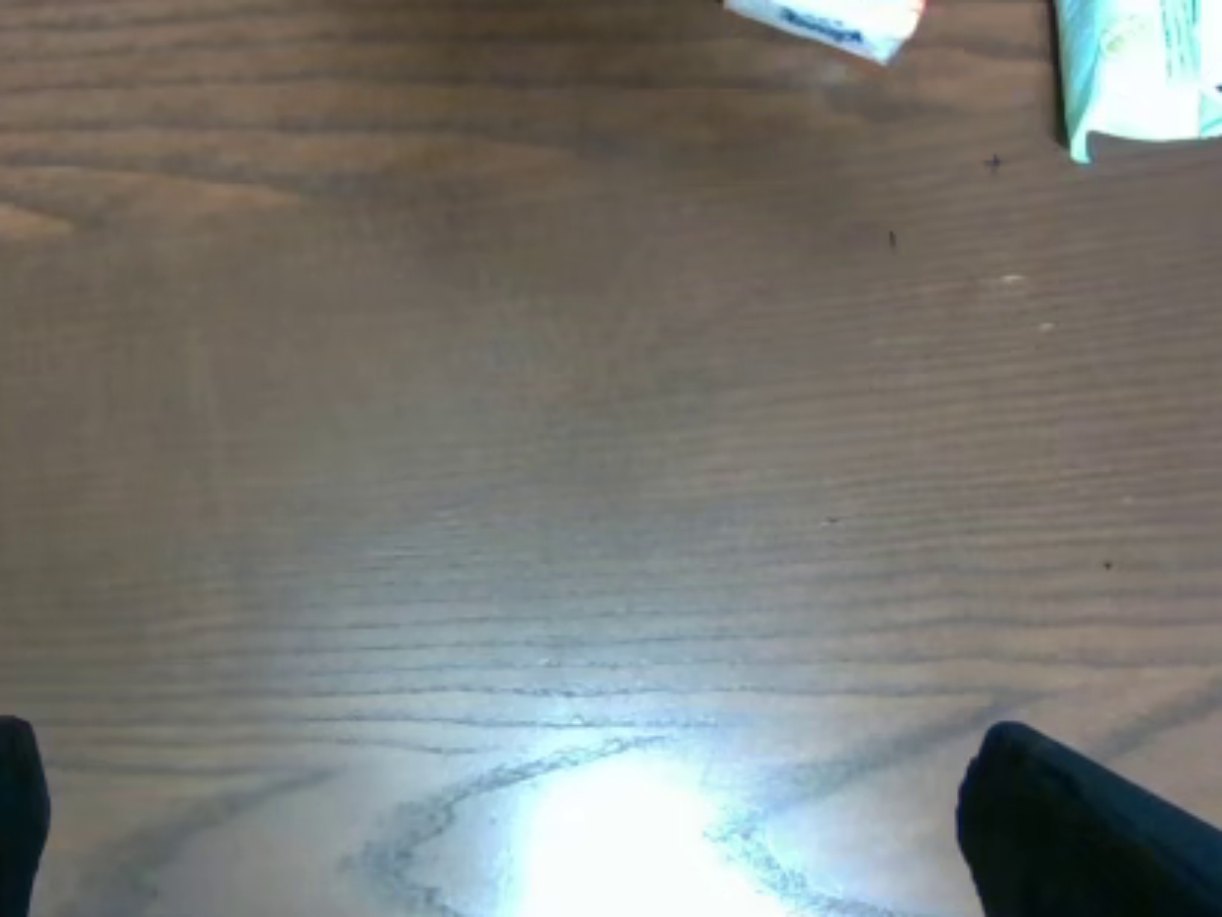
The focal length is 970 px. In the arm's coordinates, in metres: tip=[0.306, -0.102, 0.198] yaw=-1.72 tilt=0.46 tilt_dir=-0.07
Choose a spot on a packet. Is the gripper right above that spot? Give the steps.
Packet: at (1196, 48)
Spot straight below the gripper: (519, 544)
Offset right in the picture ≈ 0.191 m
Offset up in the picture ≈ 0.146 m
Picture right, in the arm's axes = (cos(yaw), sin(yaw)) = (cos(-1.72), sin(-1.72)) = (-0.149, -0.989)
Picture up, in the arm's axes = (-sin(yaw), cos(yaw)) = (0.989, -0.149)
Move = offset right × picture right + offset up × picture up = 0.191 × (-0.149, -0.989) + 0.146 × (0.989, -0.149) = (0.116, -0.211) m
Goal = tip + move = (0.306, -0.102) + (0.116, -0.211) = (0.422, -0.313) m
Length of the move = √(0.116² + (-0.211)²) = 0.241 m
Lined up (within 0.02 m)? 0.241 ≥ 0.02, so no
